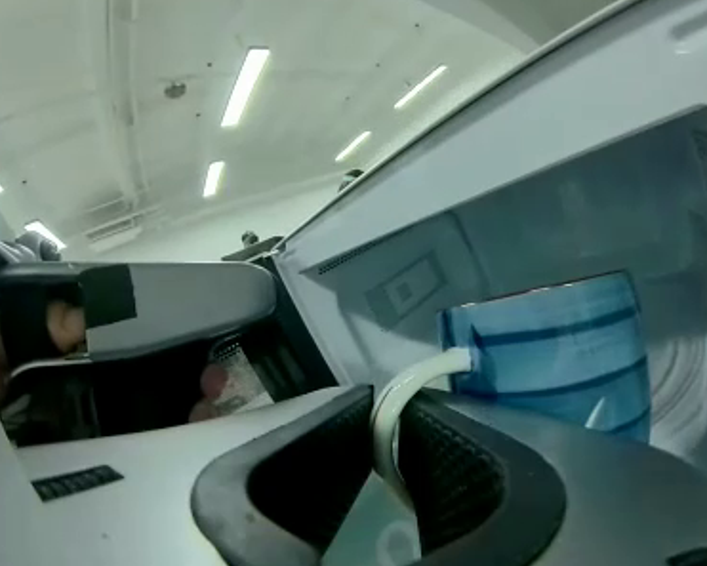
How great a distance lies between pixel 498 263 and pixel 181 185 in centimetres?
544.3

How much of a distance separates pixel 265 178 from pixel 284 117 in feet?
4.772

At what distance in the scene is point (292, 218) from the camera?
18.362ft

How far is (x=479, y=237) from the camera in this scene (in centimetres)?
38.6

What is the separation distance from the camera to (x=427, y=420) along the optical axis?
8.9 cm

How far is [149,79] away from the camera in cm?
233.6

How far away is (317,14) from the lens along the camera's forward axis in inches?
95.12

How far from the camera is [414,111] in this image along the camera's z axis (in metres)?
4.885

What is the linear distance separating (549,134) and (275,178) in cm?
586.1

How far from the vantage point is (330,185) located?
599.0cm

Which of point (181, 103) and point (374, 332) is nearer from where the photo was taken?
point (374, 332)

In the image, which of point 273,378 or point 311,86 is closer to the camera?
point 273,378

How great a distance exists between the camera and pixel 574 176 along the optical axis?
24.0cm

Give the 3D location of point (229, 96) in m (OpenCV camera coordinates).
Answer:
(-1.250, -1.745, 2.375)

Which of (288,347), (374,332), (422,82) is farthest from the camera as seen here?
(422,82)

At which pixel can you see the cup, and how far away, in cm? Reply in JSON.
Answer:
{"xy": [551, 349], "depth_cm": 8.8}

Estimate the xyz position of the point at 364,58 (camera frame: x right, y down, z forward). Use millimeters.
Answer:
(76, -3213, 3420)

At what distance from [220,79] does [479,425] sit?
404.2 centimetres
